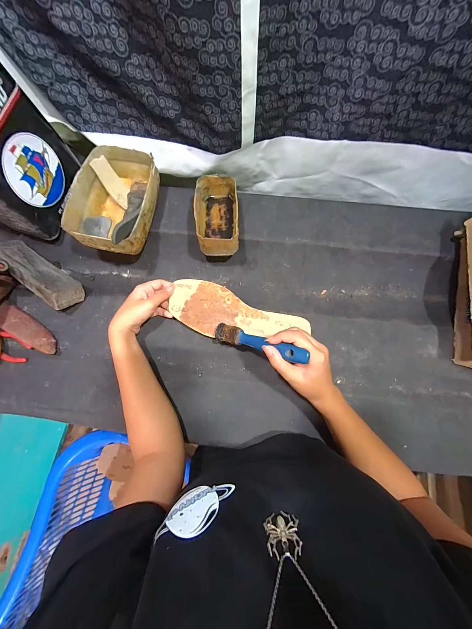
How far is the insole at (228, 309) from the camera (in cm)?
40.8
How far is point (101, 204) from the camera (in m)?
0.395
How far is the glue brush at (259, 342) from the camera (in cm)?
33.4
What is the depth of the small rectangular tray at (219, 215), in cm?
42.3
